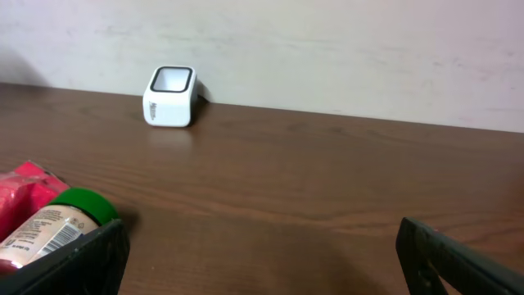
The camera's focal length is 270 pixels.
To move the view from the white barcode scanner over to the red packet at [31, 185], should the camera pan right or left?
left
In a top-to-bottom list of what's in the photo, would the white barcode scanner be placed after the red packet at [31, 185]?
no
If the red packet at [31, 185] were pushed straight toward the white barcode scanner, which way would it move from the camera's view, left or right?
right
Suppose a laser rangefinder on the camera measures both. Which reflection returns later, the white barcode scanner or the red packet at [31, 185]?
the white barcode scanner
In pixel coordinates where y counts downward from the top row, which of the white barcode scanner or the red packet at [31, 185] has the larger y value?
the red packet
